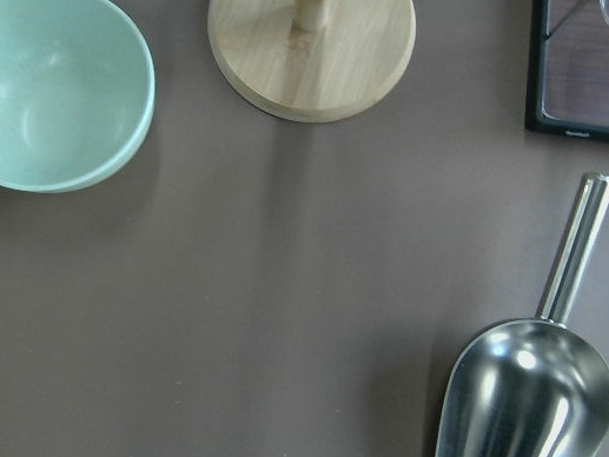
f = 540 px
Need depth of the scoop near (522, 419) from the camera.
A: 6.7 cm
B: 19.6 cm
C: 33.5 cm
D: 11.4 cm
C
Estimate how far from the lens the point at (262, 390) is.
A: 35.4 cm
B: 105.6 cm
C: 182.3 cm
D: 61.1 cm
A
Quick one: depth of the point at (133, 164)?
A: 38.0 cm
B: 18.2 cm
A
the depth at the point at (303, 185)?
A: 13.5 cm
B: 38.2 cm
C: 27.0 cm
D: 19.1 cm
B
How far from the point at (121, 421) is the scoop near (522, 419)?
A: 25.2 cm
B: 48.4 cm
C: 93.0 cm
A
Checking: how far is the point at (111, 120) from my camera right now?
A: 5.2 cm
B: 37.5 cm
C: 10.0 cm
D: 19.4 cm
B
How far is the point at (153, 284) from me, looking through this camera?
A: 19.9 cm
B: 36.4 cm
B
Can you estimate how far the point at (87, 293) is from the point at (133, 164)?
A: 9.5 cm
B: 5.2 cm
A
